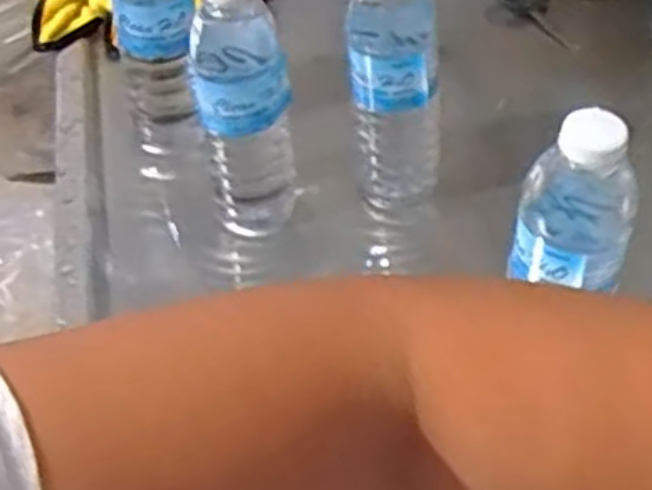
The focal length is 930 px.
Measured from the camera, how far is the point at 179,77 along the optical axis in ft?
2.240

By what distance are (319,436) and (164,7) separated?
18.22 inches

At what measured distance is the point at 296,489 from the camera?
0.808 ft

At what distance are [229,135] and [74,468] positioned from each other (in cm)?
42.2

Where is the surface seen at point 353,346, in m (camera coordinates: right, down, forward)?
(0.007, 0.027, 0.255)

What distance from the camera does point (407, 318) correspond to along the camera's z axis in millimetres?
263

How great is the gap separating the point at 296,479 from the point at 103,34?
647 millimetres

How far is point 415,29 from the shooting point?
24.33 inches

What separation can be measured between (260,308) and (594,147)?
24.8 cm

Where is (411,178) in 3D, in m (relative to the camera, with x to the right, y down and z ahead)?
(0.062, -0.049, 0.682)

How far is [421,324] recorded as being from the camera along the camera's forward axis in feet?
0.867

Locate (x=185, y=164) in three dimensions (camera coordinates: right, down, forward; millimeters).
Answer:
(-115, -66, 757)

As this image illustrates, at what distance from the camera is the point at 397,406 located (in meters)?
0.259

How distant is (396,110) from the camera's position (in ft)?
2.052

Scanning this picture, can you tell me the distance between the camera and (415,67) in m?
0.592

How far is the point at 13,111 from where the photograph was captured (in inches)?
63.45
